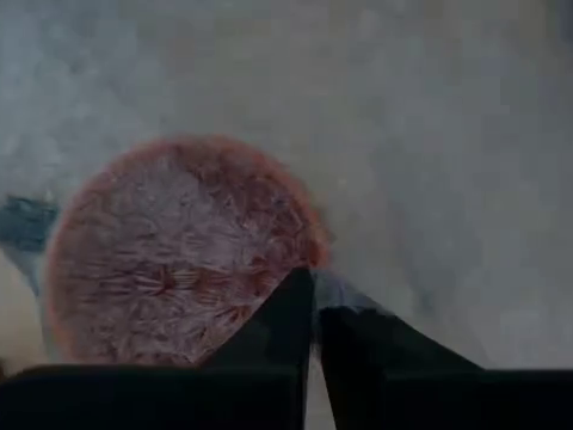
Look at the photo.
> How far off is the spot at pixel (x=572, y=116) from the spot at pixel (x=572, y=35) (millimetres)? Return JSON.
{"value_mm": 46}
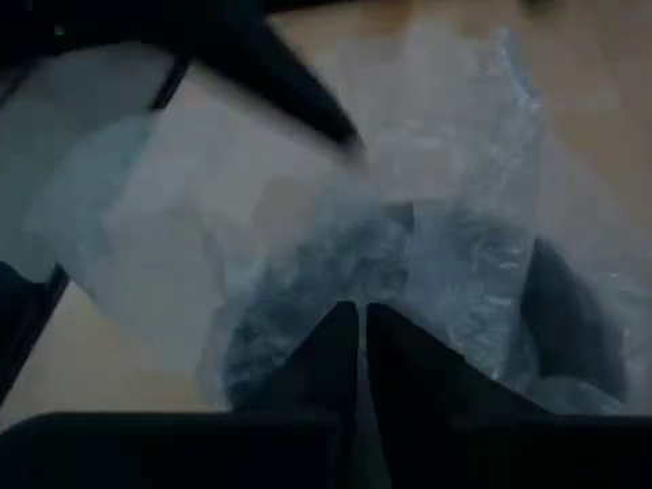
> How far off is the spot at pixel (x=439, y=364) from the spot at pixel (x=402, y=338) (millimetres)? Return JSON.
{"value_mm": 12}
